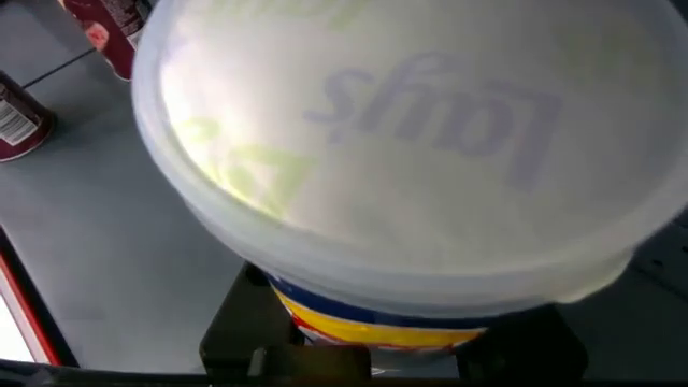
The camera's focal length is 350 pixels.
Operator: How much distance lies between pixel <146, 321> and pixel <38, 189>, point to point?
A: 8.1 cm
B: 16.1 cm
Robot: B
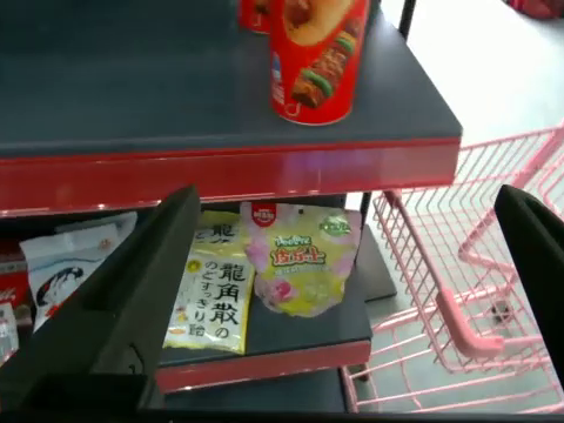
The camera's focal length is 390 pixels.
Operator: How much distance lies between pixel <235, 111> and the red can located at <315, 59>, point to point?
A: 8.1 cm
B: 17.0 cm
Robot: A
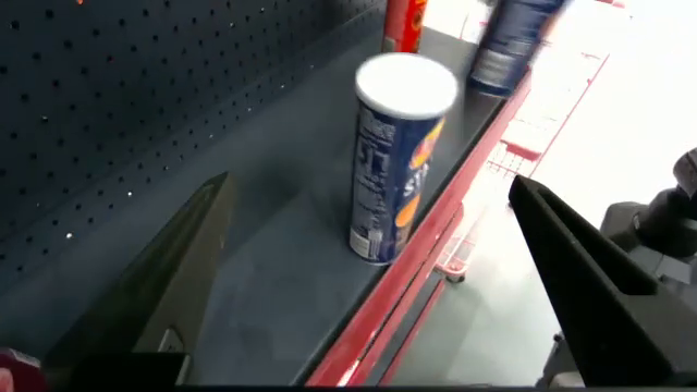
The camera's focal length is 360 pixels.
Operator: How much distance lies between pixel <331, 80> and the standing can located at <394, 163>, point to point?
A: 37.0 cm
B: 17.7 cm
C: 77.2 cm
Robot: A
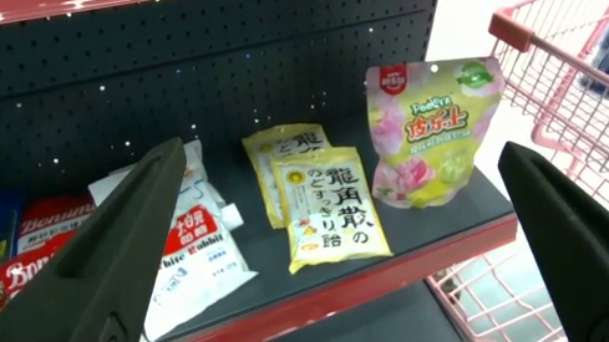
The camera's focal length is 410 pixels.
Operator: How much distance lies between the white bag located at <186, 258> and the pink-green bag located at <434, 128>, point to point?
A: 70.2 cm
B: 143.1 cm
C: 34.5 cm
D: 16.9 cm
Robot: C
